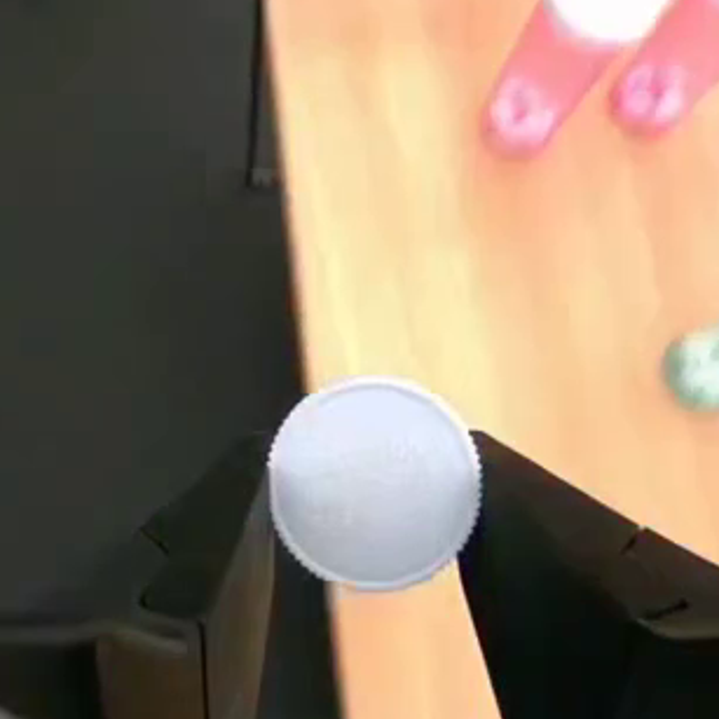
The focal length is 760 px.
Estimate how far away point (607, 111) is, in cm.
23.1
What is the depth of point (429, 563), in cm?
10.0
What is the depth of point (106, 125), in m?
0.383
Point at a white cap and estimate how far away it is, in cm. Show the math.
Pixel: (378, 483)
Edge pixels: (374, 375), (374, 591)
Size in the image = 591 - 375 = 216 px
Actual size: about 2.9 cm
Depth = focal length * actual size / size in the image = 760 * 2.9 / 216 = 10.2 cm
